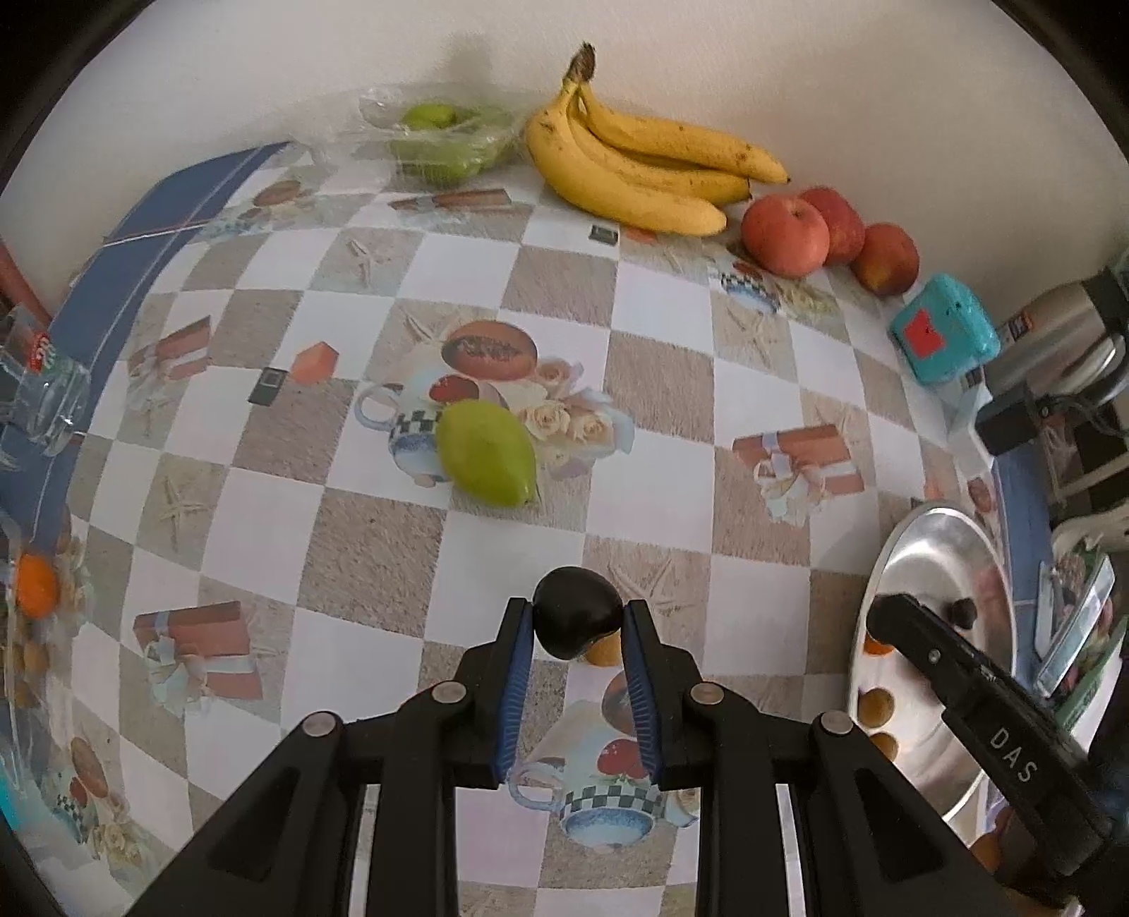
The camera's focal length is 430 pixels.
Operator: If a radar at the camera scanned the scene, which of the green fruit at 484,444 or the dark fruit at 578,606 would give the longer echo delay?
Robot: the green fruit
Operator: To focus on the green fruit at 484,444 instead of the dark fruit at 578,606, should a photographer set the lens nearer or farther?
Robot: farther
